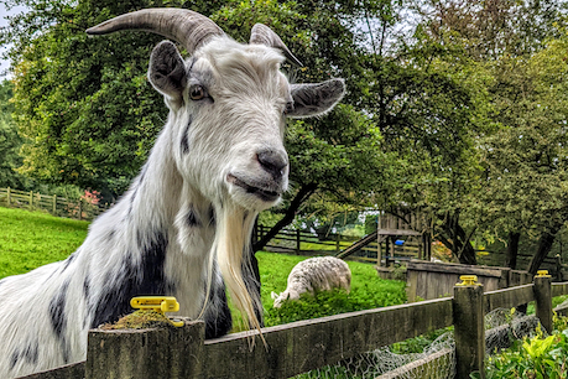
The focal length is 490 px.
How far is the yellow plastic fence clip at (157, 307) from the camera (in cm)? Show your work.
Endpoints: (130, 299), (184, 323)
Actual size ≈ 13.7 cm
Apparent size = √((184 - 130)² + (323 - 299)²) = 59 px
Depth = focal length · actual size / apparent size = 490 · 13.7 / 59 = 113.8 cm
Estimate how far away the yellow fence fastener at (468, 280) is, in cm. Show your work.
Endpoints: (456, 283), (478, 283)
Actual size ≈ 13.7 cm
Apparent size = 478 - 456 = 22 px
Depth = focal length · actual size / apparent size = 490 · 13.7 / 22 = 305.1 cm
